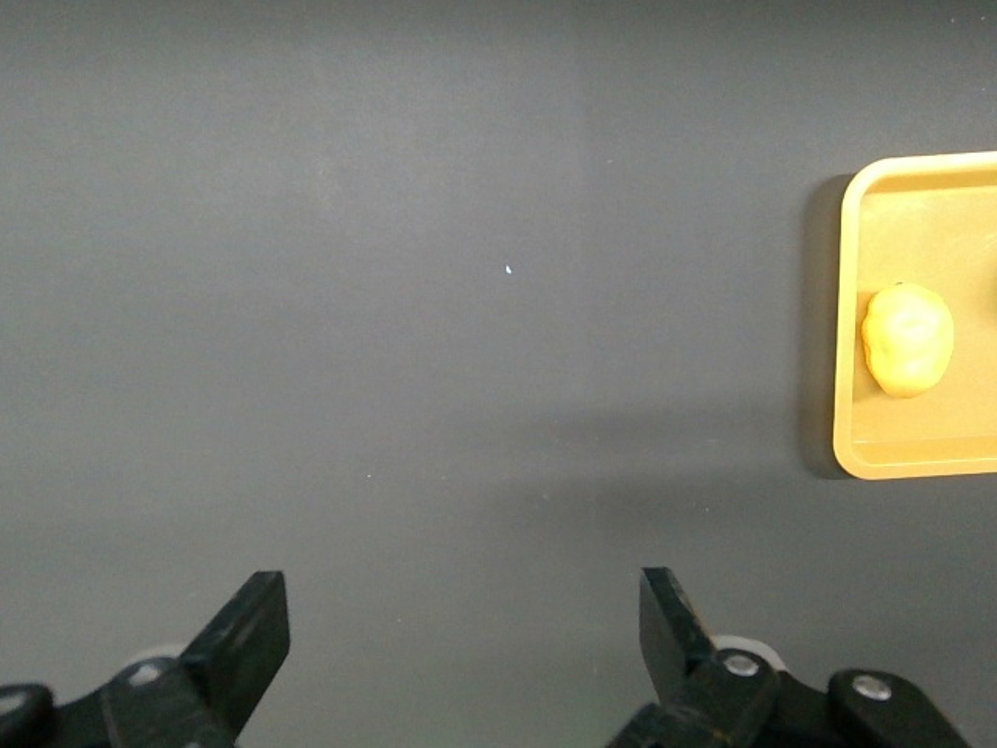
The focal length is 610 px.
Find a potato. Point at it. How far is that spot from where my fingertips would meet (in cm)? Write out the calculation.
Where the fingertips would meet: pixel (465, 609), depth: about 16.4 cm
Potato: pixel (907, 337), depth: about 45.8 cm
Forward = object depth - fingertip depth = 45.8 - 16.4 = 29.4 cm
Right of the fingertips: about 32.0 cm
Down from the fingertips: about -9.5 cm
Straight-line distance = sqrt(forward^2 + right^2 + down^2) = sqrt(29.4^2 + 32.0^2 + (-9.5)^2) = 44.5 cm
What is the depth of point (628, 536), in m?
0.554
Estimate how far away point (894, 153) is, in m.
0.492
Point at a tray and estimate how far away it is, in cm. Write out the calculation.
Pixel: (919, 452)
Edge pixels: (914, 158), (914, 476)
Apparent span = 476 - 158 = 318 px
Actual span: about 26.1 cm
Depth = focal length * actual span / apparent span = 610 * 26.1 / 318 = 50.1 cm
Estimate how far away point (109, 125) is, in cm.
49.0
